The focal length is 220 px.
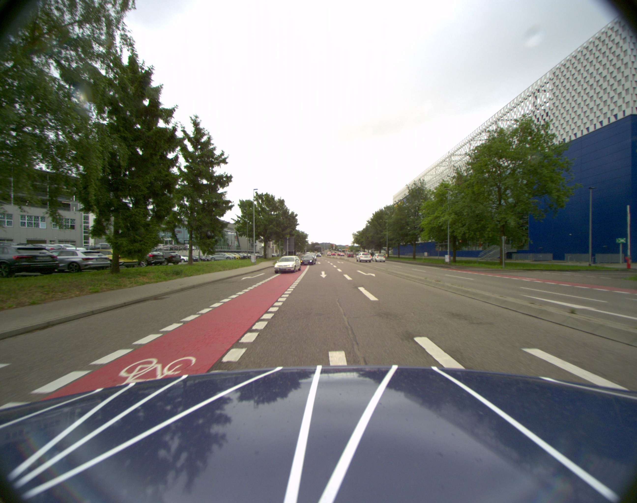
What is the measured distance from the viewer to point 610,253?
89.2 ft

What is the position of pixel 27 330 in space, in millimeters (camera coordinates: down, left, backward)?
(1730, 6609, -5056)

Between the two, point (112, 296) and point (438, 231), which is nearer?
point (112, 296)

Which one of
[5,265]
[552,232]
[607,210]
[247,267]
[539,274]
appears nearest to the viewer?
[5,265]

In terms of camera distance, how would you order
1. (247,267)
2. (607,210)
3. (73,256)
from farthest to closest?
(607,210) > (247,267) > (73,256)

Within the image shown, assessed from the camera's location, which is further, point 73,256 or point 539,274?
point 539,274

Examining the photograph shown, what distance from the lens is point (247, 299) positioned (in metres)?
8.55

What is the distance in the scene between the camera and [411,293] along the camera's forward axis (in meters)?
8.80

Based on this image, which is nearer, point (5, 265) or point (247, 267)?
point (5, 265)

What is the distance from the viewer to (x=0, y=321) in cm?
559

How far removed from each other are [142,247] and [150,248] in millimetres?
794

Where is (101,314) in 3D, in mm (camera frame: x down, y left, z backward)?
(1748, 6373, -6534)

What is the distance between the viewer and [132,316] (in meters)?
6.52

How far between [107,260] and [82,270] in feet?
4.65

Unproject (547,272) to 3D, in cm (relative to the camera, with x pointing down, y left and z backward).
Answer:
(151, -1806, -1770)

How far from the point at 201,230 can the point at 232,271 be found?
450cm

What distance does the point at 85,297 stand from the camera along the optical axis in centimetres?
835

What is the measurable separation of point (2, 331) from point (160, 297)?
13.3 feet

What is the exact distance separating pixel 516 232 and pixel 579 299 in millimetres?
24127

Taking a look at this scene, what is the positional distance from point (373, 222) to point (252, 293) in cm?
6378

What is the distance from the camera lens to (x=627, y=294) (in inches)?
374

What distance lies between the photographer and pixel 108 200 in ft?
34.2

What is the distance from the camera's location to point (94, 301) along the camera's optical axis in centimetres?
786
